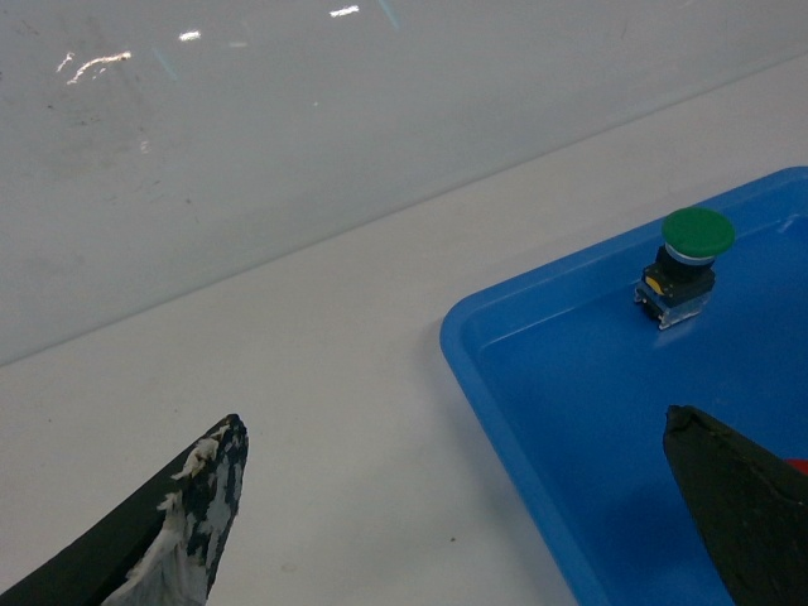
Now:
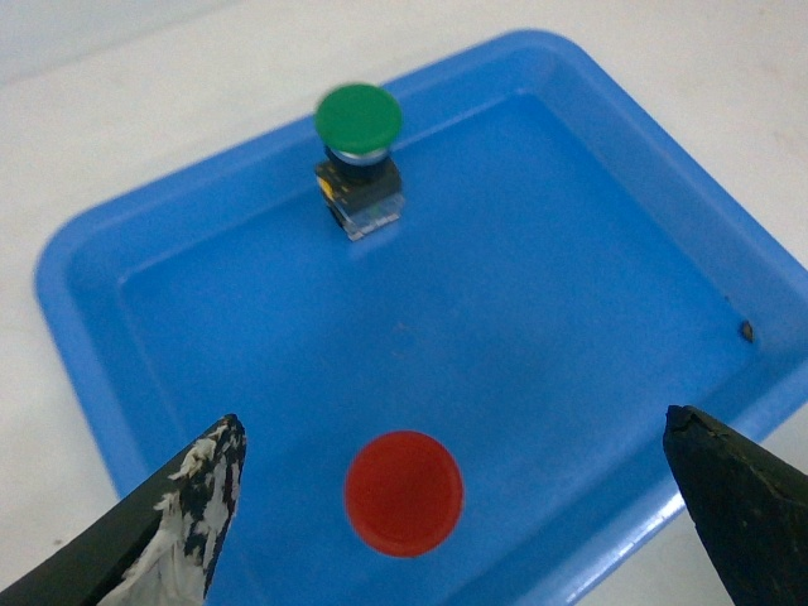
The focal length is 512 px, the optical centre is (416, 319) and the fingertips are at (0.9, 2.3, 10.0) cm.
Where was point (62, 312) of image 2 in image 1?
[462, 362]
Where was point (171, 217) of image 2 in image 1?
[520, 305]
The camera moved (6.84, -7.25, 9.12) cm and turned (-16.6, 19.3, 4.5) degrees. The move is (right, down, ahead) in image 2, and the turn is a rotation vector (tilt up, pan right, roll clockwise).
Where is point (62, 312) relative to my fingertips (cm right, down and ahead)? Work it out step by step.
Same point in image 1: (462, 362)
Lens distortion: small
With the camera's turn undone = (462, 362) rotated by (16.6, -19.3, -4.5) degrees = (282, 213)
Disparity in x = 282 - 62 = 220 px
Pixels from centre = 282 - 416 = -134 px
Depth = (focal length × move right - pixels from centre × move ahead) / disparity = (512 × 6.84 - (-134) × 9.12) / 220 = (3502.08 - (-1222.08)) / 220 = 4724.16 / 220 = 21.5 cm
Right of the camera = (x - centre x) × depth / focal length = (62 - 416) × 21.5 / 512 = -14.9 cm
Down from the camera = (y - centre y) × depth / focal length = (312 - 319) × 21.5 / 512 = -0.3 cm
Offset = (right, down, depth) - fingertips = (-14.9, -0.3, 21.5) - (0.9, 2.3, 10.0) = (-15.8, -2.6, 11.5) cm
Between the fingers? no
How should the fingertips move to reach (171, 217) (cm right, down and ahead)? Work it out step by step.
Same point in image 1: (520, 305)
Lens distortion: small
With the camera's turn undone = (520, 305) rotated by (16.6, -19.3, -4.5) degrees = (338, 149)
Disparity in x = 338 - 171 = 167 px
Pixels from centre = 338 - 416 = -78 px
Depth = (focal length × move right - pixels from centre × move ahead) / disparity = (512 × 6.84 - (-78) × 9.12) / 167 = (3502.08 - (-711.36)) / 167 = 4213.44 / 167 = 25.2 cm
Right of the camera ≈ -12.2 cm
Down from the camera ≈ -5.1 cm
Offset = (right, down, depth) - fingertips = (-12.2, -5.1, 25.2) - (0.9, 2.3, 10.0) = (-13.1, -7.4, 15.2) cm
Between the fingers? no
